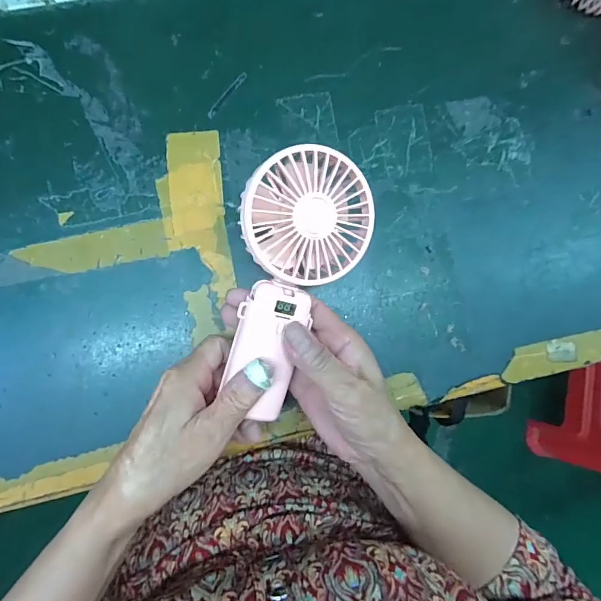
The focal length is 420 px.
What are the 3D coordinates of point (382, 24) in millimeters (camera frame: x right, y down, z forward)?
(74, -251, 377)

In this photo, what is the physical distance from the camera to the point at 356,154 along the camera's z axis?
367 mm

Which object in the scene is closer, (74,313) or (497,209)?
(74,313)

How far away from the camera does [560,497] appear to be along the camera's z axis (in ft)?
4.016

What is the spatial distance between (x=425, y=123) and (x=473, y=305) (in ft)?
0.550

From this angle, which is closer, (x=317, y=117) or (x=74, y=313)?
(x=74, y=313)

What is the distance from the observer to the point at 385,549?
11.06 inches

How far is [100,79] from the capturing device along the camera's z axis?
0.346 meters

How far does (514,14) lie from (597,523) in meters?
1.339

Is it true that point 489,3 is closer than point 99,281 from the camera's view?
No

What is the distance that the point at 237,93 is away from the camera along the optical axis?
35.9 cm

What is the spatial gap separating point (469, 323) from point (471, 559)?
177mm

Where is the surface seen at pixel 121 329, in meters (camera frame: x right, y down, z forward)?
(-0.146, 0.023, 0.337)

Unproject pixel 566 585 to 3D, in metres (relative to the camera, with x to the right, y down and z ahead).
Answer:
(0.195, 0.210, 0.324)

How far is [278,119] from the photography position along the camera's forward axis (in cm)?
36.2

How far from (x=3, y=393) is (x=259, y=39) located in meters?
0.362

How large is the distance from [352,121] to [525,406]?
3.391ft

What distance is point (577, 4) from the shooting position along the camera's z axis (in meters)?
0.393

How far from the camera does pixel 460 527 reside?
0.309 metres

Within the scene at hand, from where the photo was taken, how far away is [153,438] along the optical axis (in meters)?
0.252

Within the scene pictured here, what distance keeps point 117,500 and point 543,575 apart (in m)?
0.302
